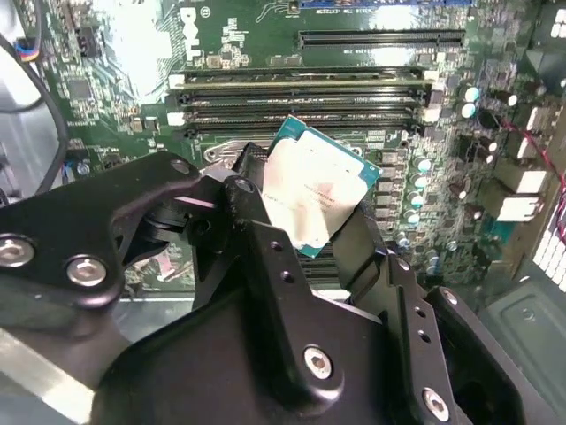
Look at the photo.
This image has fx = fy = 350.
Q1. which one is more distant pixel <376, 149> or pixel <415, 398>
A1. It would be pixel <376, 149>.

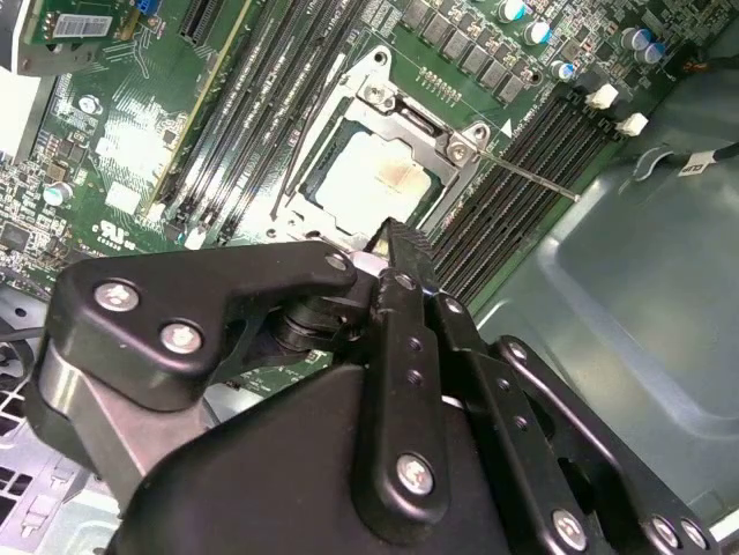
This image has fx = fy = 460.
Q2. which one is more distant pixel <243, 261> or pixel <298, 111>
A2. It would be pixel <298, 111>.

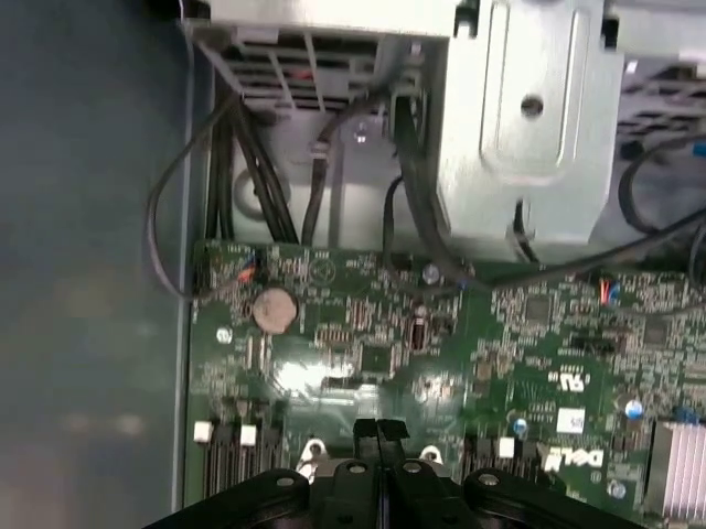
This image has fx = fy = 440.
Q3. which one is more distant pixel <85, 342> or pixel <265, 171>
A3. It would be pixel <265, 171>.

